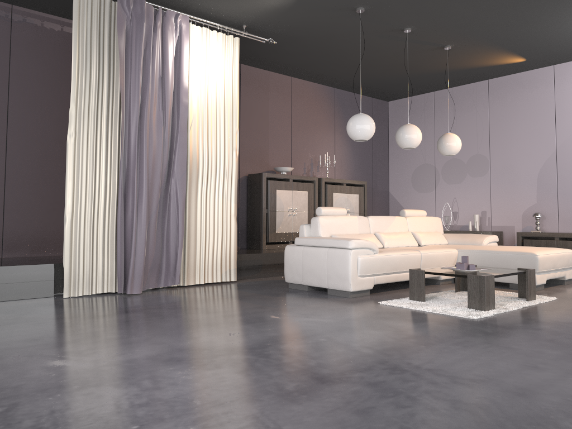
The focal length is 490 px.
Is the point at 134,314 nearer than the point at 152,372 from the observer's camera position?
No

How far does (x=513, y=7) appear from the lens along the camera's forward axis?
5315mm

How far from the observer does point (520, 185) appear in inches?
297

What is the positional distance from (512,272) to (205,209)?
3.09 metres

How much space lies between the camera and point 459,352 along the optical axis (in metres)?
2.66

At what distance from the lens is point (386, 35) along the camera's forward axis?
613 cm

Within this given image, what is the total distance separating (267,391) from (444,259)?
153 inches

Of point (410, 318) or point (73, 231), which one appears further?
point (73, 231)

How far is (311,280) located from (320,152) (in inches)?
147

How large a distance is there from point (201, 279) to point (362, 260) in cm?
182

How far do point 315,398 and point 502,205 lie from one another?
6.68m

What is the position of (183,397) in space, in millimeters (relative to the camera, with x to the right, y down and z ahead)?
(-406, 822, 1962)

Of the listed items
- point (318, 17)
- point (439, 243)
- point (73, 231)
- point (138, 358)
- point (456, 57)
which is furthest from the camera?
point (456, 57)

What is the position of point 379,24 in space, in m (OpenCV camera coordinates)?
(1.09, -1.94, 5.78)

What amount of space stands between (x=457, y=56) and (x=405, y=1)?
2.06 metres

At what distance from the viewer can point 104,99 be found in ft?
15.6

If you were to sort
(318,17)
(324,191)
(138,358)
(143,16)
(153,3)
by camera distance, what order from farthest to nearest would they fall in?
(324,191) > (318,17) > (153,3) > (143,16) > (138,358)

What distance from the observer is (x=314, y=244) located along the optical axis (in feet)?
15.9

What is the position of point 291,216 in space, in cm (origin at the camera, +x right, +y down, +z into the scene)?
(8, 39, 723)

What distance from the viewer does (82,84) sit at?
460 centimetres

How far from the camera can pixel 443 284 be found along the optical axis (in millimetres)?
5524

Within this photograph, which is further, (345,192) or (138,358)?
(345,192)

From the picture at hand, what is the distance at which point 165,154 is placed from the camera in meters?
5.00
